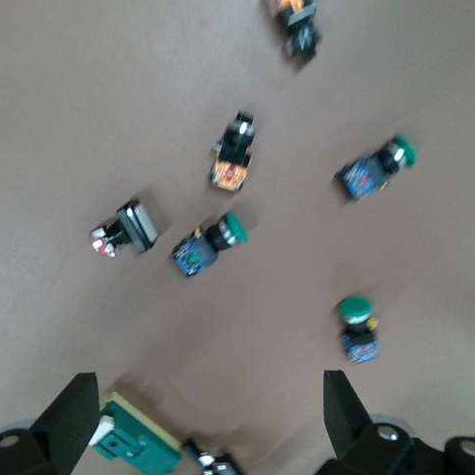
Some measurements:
In the camera picture, the vertical way to aim at the load switch near x=134, y=447 is down.
The lateral offset of the load switch near x=134, y=447 from the gripper fingertips is 108 mm to the left.
Ignoring sideways offset, the load switch near x=134, y=447 is ahead of the fingertips along the gripper's axis by 265 mm.
